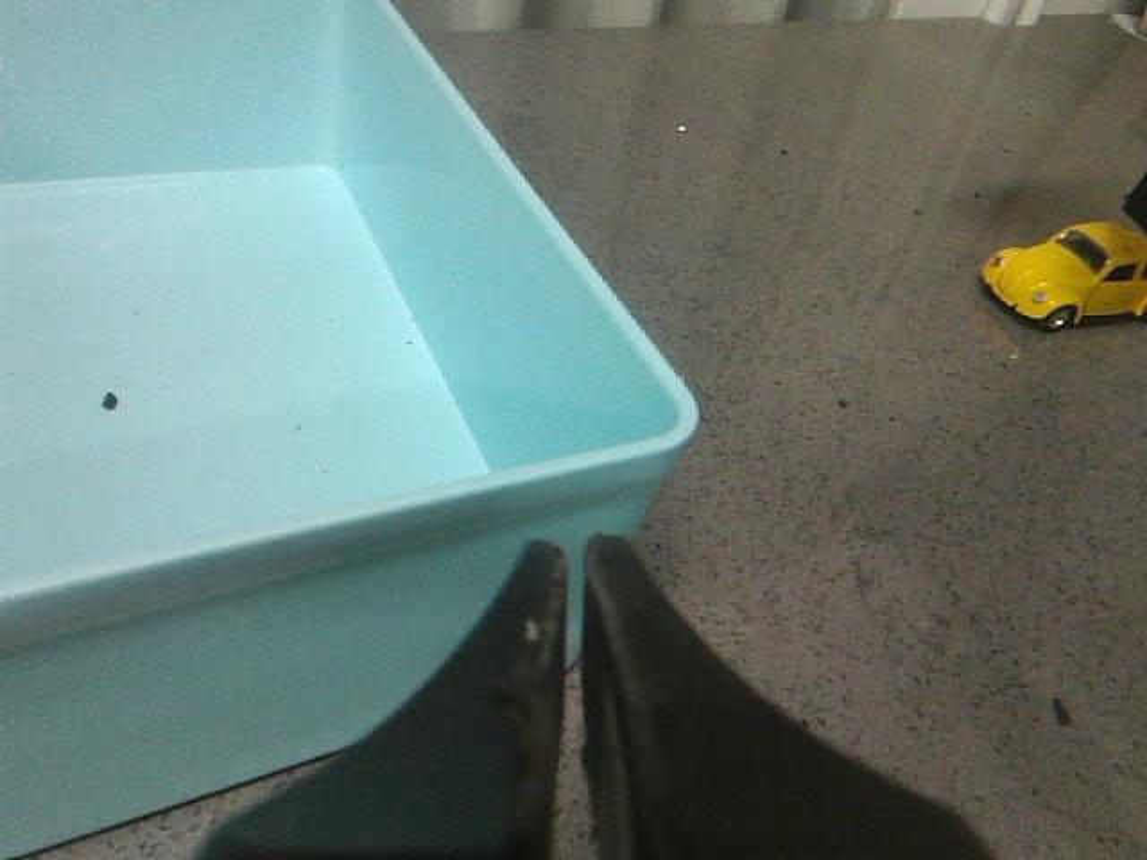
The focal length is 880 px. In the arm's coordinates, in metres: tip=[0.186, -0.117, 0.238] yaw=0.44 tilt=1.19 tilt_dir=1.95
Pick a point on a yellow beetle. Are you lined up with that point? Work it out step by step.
Yellow beetle: at (1085, 273)
Spot straight below the gripper: below the picture
Offset right in the picture ≈ 0.270 m
Offset up in the picture ≈ 0.294 m
Picture right, in the arm's axes = (cos(yaw), sin(yaw)) = (cos(0.44), sin(0.44)) = (0.905, 0.426)
Picture up, in the arm's axes = (-sin(yaw), cos(yaw)) = (-0.426, 0.905)
Move = offset right · picture right + offset up · picture up = 0.270 · (0.905, 0.426) + 0.294 · (-0.426, 0.905) = (0.119, 0.381) m
Target = tip + move = (0.186, -0.117) + (0.119, 0.381) = (0.305, 0.264) m
Length of the move = √(0.119² + 0.381²) = 0.399 m
Lined up (within 0.02 m)? 0.399 ≥ 0.02, so no
